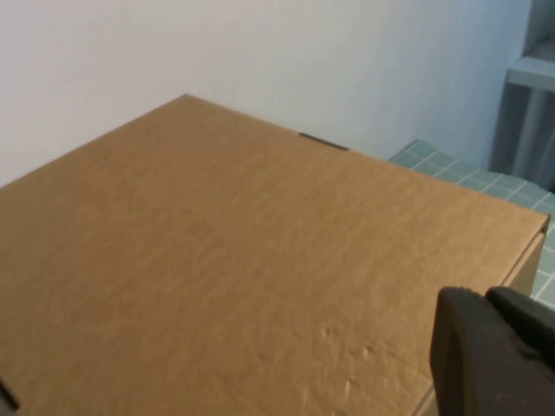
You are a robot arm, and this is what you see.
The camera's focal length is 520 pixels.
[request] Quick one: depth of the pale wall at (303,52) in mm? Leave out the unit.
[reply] 589
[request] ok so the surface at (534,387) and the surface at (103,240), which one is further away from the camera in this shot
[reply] surface at (103,240)
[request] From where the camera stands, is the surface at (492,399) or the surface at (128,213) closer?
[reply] surface at (492,399)
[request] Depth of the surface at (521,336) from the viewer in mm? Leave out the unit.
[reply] 93
